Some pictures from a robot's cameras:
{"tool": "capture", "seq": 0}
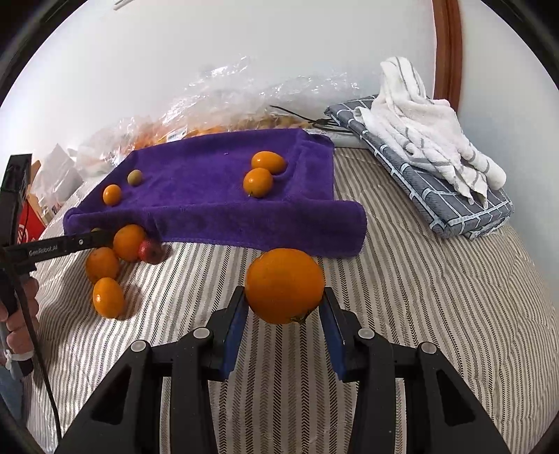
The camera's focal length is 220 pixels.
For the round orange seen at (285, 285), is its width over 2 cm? Yes
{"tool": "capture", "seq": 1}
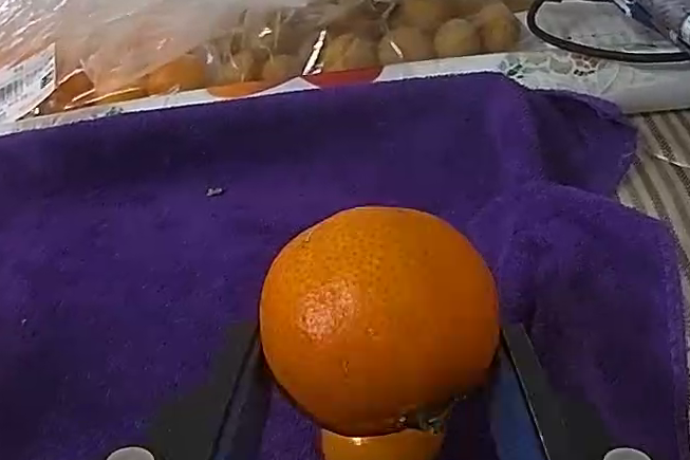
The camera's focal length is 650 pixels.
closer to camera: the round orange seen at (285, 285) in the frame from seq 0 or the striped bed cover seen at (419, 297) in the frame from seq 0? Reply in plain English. The nearer to the camera, of the round orange seen at (285, 285) in the frame from seq 0 and the striped bed cover seen at (419, 297) in the frame from seq 0, is the round orange.
